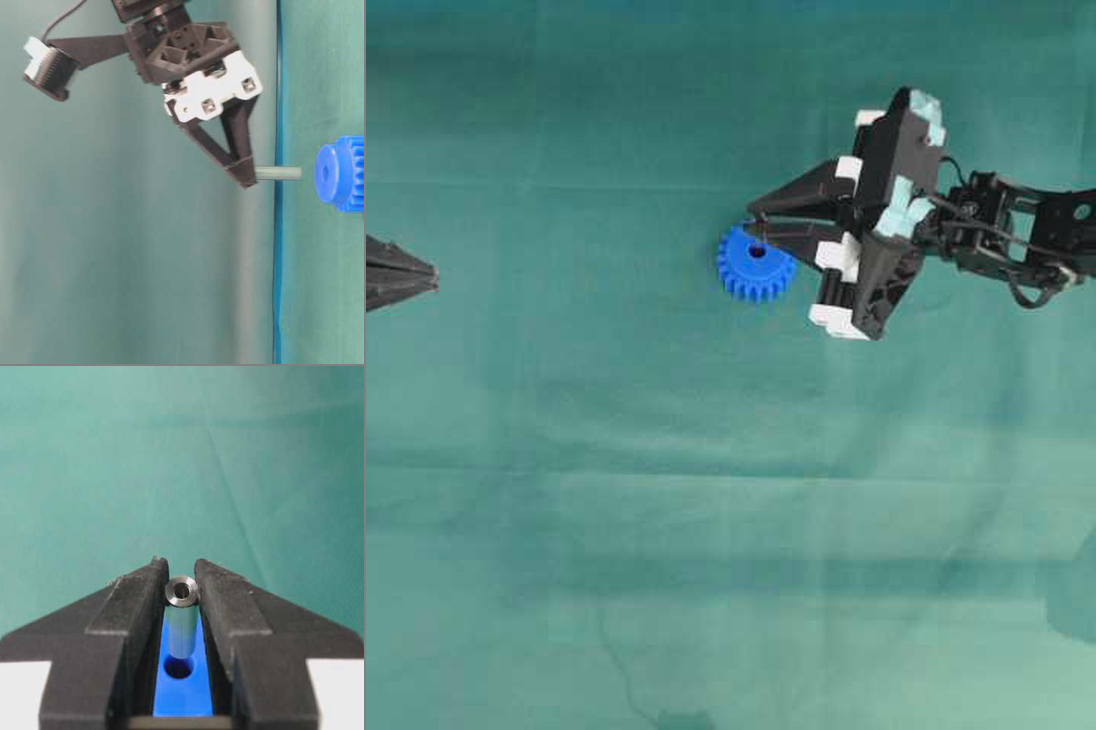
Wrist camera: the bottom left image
Between pixel (x=303, y=472) and pixel (x=270, y=460), what's the distance?
a: 1.4 centimetres
b: 2.5 centimetres
c: 0.8 centimetres
b
depth of pixel (x=258, y=580)
a: 6.1 centimetres
b: 65.0 centimetres
c: 29.6 centimetres
d: 13.5 centimetres
c
Tell me the distance from the viewpoint to pixel (x=182, y=399).
a: 80.2 centimetres
b: 38.1 centimetres
c: 354.7 centimetres
d: 168.7 centimetres
b
Where along the depth axis is pixel (x=66, y=472), counting from the camera?
a: 70.1 centimetres
b: 147.2 centimetres
c: 33.4 centimetres
d: 15.9 centimetres
c
